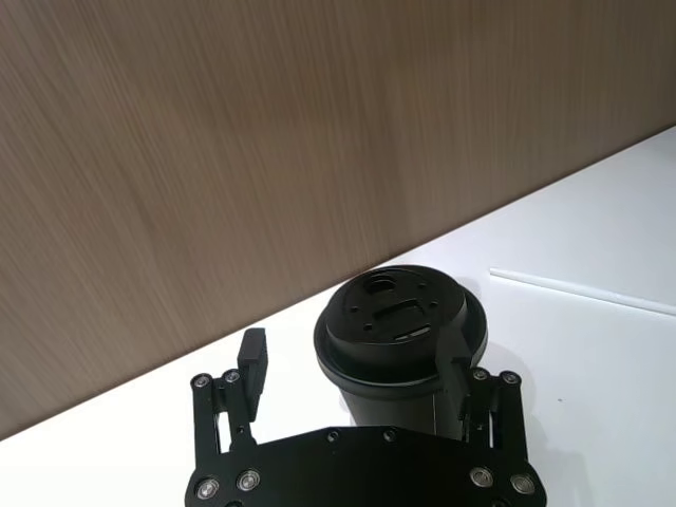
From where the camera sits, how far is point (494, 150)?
46.5 cm

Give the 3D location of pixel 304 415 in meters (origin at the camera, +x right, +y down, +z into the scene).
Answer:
(-0.025, 0.117, 0.308)

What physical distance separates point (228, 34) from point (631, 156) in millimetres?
531

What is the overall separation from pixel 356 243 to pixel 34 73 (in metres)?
0.287

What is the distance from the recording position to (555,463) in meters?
0.245

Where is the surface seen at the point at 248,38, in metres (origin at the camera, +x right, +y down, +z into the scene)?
(-0.067, -0.165, 0.310)

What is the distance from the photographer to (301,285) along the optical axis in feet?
1.367

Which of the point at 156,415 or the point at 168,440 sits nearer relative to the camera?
the point at 168,440

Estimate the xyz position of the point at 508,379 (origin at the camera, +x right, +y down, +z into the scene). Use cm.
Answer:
(5.7, 4.0, 13.8)

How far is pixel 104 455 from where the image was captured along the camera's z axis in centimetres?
31.5

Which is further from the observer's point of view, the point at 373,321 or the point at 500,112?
the point at 500,112

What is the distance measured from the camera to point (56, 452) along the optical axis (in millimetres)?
328

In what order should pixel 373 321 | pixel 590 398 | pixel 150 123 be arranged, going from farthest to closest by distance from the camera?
pixel 150 123 → pixel 590 398 → pixel 373 321

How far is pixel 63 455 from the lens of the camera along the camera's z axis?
0.323 meters

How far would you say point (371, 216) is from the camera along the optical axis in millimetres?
422

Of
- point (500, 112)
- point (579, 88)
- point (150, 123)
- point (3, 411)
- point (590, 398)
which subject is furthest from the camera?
point (579, 88)

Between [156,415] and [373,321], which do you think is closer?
[373,321]

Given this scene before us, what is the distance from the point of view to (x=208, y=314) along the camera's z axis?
382 mm

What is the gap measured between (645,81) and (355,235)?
45.1cm

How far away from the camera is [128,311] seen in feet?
1.141

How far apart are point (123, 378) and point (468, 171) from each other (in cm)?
40.3

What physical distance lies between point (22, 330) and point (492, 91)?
47.9 centimetres

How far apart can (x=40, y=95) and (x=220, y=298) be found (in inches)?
7.92
